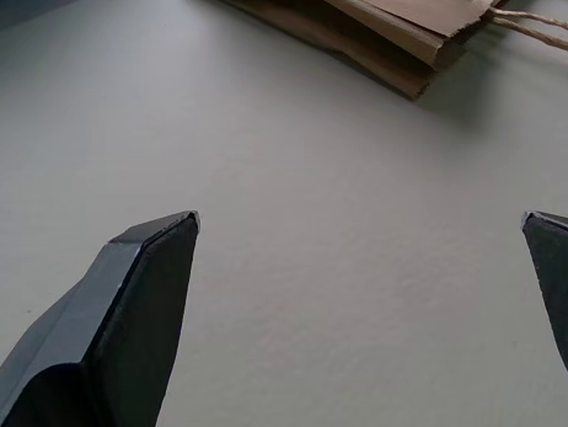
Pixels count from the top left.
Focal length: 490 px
> camera to pixel (185,16) distance pls
Use inches. No need to be exact.
approximately 10 inches
> Given pixel (520,140) and pixel (418,326), return the one closer to the camera.
pixel (418,326)
> Depth of pixel (298,406) from the viewer (inches)? No need to be exact.
approximately 5 inches
> Is pixel (295,348) less than 10 inches away from where the picture was taken?
yes
> What depth would a depth sensor at the camera report for pixel (220,135) (inches)? No need to be exact.
approximately 8 inches
> What's the depth to pixel (244,129) (inches)? No need to be exact.
approximately 8 inches
